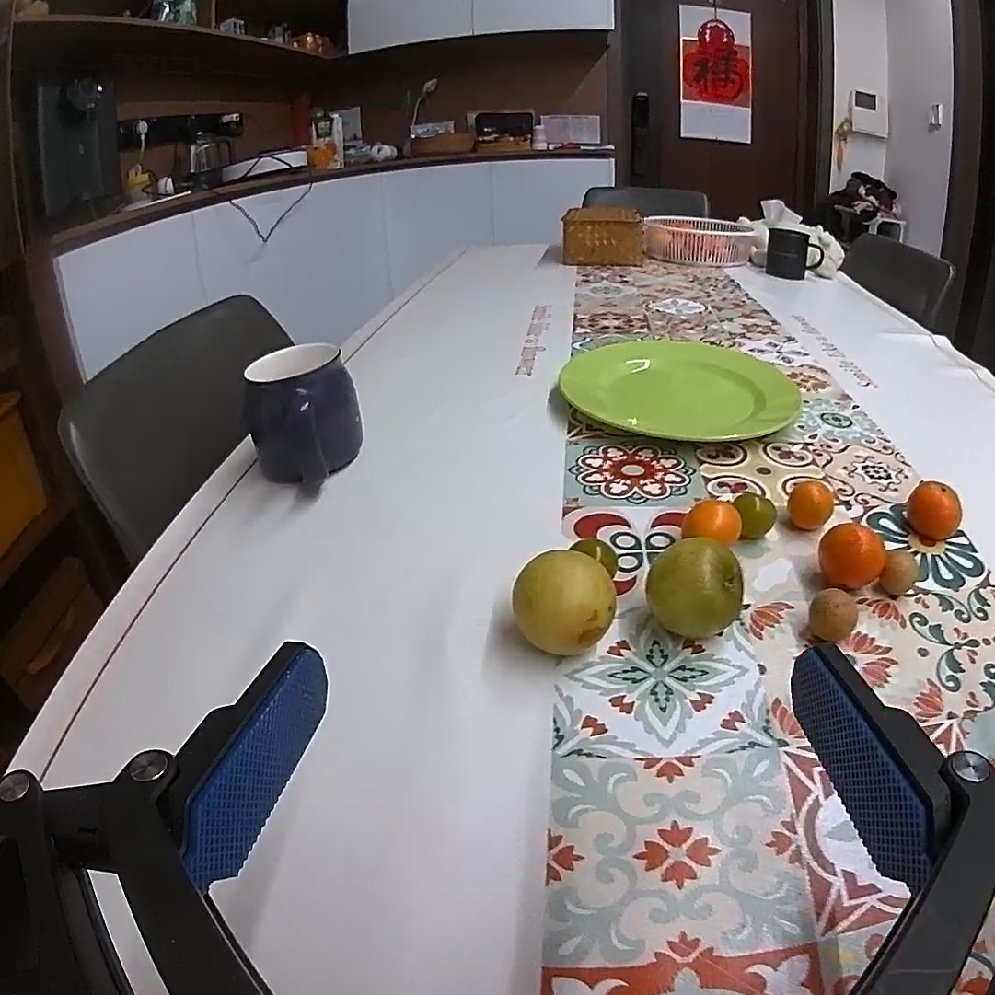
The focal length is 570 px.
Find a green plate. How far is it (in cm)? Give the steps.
Position in the image: (649, 387)
Opposite edges: (558, 383), (801, 398)
Size in the image = sqrt((801 - 558)**2 + (398 - 383)**2) = 243 px
Real size ~ 21.4 cm
Distance = focal length * real size / size in the image = 570 * 21.4 / 243 = 50.2 cm
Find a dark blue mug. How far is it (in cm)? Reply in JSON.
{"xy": [301, 411], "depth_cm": 34.6}
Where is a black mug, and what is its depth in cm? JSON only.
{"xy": [787, 249], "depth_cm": 96.2}
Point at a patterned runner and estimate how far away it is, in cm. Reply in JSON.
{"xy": [715, 897], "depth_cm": 15.9}
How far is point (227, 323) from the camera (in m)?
0.538
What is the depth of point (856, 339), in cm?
68.0
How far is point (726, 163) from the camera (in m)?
2.156
